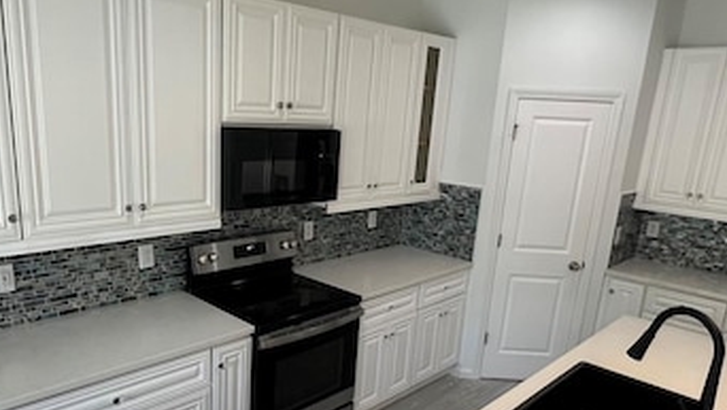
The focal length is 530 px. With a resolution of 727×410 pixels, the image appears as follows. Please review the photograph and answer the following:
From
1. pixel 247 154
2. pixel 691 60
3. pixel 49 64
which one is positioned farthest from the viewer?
pixel 691 60

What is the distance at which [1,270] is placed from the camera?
196 cm

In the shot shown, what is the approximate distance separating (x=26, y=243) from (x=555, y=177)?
3.03 metres

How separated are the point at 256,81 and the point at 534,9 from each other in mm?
1857

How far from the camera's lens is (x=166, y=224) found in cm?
224

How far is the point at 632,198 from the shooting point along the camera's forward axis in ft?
12.4

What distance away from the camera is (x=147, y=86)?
2.11 meters

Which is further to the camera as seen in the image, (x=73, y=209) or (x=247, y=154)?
(x=247, y=154)

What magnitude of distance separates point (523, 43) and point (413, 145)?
0.88m

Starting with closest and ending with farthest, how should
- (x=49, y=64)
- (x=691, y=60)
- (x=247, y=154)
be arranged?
(x=49, y=64) < (x=247, y=154) < (x=691, y=60)

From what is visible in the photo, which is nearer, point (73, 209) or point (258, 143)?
point (73, 209)

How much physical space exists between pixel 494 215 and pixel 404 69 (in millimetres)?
1125

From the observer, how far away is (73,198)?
1.94m

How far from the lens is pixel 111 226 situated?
206cm

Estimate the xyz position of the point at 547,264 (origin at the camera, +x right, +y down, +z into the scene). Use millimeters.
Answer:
(1192, 420, 3656)

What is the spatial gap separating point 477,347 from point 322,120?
1986mm

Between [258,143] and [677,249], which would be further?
[677,249]

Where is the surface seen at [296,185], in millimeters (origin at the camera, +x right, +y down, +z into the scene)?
(-367, -86, 2757)

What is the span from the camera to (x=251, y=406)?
92.9 inches

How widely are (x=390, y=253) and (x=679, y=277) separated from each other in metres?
1.84

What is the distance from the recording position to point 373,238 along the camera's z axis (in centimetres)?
382

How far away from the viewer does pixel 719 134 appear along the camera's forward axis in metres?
3.54

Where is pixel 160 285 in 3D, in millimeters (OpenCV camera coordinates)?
(-1021, 408, 2510)
